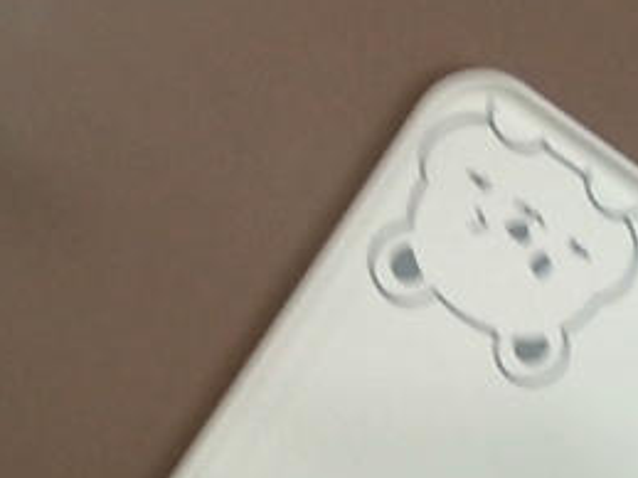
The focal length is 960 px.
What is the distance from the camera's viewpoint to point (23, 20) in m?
0.405

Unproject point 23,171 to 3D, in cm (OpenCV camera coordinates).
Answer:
(-12.6, -2.9, 40.9)

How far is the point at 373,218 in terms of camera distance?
429mm

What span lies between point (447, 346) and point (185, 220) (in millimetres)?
131

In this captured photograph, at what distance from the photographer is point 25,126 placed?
408 millimetres

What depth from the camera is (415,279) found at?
43.3 cm

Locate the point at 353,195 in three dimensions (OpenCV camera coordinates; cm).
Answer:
(1.6, -2.0, 42.9)

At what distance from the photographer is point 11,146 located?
0.408 meters

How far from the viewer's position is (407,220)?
0.431 meters

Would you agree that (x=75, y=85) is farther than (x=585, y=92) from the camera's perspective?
No

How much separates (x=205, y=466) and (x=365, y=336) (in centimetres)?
9.0

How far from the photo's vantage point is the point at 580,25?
0.438m

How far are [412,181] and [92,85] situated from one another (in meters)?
0.147

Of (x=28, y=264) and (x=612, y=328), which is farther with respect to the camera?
(x=612, y=328)

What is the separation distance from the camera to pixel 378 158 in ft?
1.408

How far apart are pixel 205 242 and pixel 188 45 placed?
0.086 m

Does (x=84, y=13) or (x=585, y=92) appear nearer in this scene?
(x=84, y=13)

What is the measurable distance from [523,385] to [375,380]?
70 millimetres

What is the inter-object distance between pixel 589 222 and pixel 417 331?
9.6cm

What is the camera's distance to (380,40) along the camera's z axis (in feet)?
1.397

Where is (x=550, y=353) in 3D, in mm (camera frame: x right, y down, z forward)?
(108, 53, 444)
